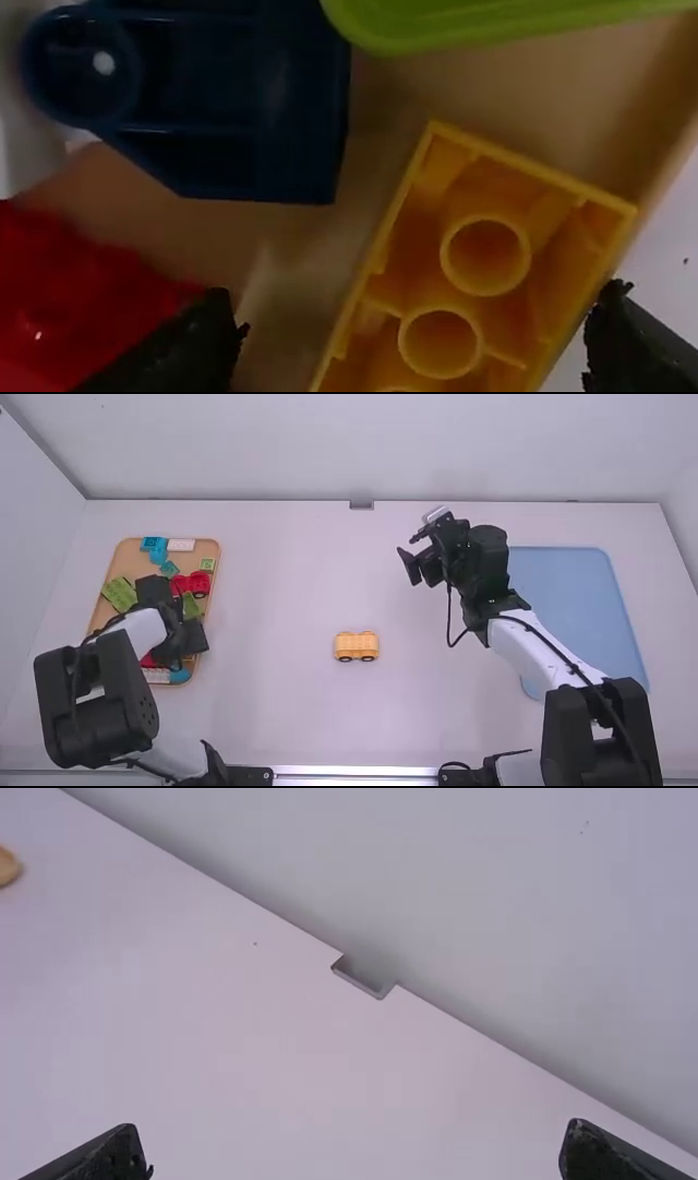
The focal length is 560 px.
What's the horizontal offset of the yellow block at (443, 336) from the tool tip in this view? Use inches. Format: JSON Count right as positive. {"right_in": 0.2}
